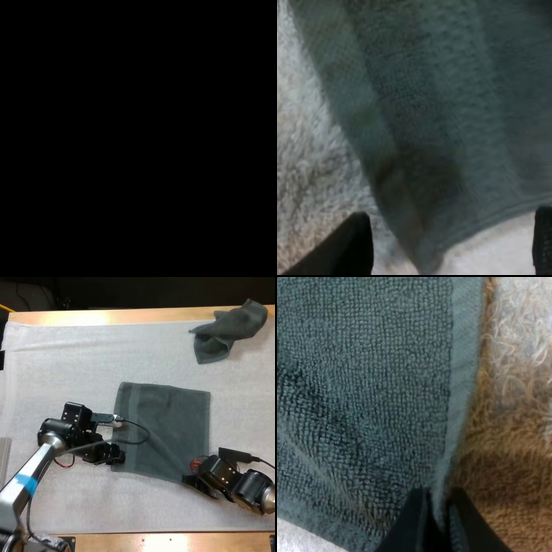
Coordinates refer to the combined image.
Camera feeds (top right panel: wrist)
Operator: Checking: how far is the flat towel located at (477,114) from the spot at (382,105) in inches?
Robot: ~1.7 inches.
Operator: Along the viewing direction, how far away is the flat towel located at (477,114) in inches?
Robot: ~5.8 inches.
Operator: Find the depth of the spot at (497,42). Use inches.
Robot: ~5.7 inches.
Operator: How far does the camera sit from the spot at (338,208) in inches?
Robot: ~5.1 inches.
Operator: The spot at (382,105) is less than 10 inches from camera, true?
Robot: Yes.
